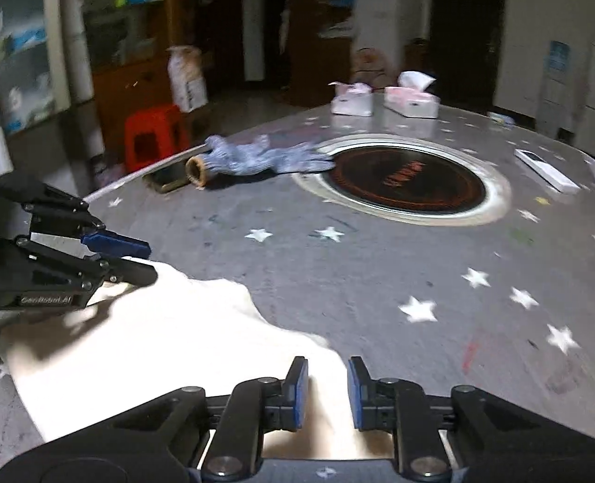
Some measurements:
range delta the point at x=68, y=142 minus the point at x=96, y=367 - 56.2 in
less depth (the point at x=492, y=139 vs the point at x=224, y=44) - the point at x=492, y=139
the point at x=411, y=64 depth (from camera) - 151.3 in
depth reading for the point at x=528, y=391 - 6.9 in
